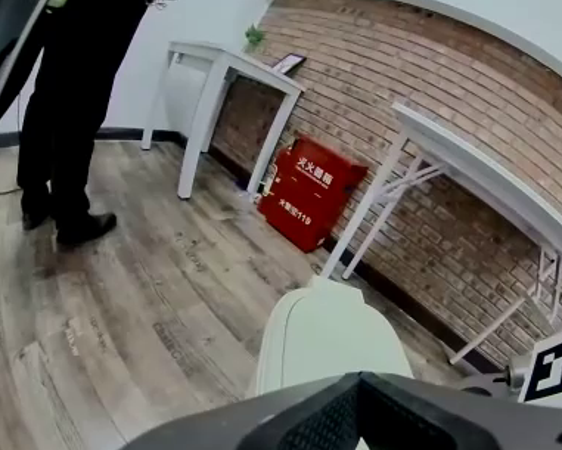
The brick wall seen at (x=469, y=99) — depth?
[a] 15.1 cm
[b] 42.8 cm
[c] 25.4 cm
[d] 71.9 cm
d
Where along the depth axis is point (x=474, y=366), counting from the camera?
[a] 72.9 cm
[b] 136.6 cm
a
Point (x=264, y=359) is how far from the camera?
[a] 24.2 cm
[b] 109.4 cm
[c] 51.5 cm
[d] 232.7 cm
a
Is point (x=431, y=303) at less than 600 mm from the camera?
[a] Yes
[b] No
b
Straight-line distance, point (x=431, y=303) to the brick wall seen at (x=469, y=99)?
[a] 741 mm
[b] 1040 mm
b
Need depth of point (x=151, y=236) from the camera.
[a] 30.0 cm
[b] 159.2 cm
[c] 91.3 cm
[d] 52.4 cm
c
